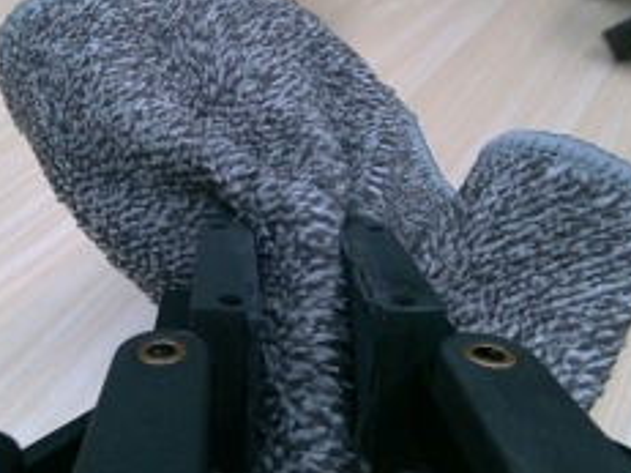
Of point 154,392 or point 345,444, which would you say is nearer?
point 154,392

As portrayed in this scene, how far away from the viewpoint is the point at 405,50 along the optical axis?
1.231 feet

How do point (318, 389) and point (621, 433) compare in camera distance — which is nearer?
point (318, 389)

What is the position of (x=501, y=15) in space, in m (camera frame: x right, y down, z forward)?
(0.124, -0.151, 0.420)

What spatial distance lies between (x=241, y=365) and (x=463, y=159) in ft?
0.82

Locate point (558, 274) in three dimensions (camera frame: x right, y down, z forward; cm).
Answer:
(4.7, 0.8, 12.4)

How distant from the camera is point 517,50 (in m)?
0.39

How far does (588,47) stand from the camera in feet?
1.30

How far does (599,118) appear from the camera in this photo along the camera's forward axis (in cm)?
34.4

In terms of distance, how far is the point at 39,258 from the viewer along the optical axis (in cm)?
23.5

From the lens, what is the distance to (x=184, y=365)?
0.222 ft

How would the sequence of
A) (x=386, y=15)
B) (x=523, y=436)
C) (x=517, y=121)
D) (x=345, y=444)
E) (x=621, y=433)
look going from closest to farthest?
(x=523, y=436) → (x=345, y=444) → (x=621, y=433) → (x=517, y=121) → (x=386, y=15)

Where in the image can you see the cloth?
[249,121]

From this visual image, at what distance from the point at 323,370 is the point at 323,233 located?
0.02 metres

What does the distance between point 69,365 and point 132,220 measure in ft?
0.39

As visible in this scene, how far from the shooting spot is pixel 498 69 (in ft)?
1.21

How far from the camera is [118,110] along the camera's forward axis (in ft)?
0.35

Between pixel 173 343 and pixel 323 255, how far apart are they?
0.03 m
